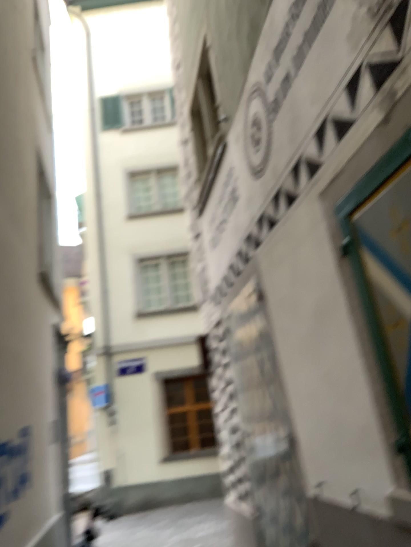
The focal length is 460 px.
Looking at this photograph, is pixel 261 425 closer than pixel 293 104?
No

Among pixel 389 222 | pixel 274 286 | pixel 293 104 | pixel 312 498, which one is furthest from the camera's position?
pixel 274 286

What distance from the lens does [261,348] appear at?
157 inches

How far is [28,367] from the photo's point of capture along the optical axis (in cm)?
452

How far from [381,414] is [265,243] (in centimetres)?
176

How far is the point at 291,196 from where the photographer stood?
319cm

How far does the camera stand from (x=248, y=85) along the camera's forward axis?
3727 millimetres

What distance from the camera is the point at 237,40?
4012 mm

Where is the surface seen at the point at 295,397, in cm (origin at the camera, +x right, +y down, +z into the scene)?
(64, 91, 336)

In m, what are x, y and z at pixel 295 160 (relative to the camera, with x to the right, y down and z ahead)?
(0.57, -0.72, 2.99)

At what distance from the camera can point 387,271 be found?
2.15 meters

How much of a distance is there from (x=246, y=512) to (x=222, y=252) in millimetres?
2667

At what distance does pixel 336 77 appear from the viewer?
7.89ft

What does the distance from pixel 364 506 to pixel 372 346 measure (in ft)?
3.05

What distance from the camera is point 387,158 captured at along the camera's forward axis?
2076mm

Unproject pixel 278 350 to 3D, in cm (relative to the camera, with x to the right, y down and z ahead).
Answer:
(56, 61, 362)

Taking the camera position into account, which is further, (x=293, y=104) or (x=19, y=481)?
(x=19, y=481)

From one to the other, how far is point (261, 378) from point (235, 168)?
192 centimetres

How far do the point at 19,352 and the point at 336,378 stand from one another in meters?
2.93

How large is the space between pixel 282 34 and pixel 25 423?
3824 mm

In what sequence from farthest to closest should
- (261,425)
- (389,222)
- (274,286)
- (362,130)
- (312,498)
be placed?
(261,425), (274,286), (312,498), (362,130), (389,222)

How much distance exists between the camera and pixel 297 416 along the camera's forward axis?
11.0 feet

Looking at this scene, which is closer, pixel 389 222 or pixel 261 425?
pixel 389 222
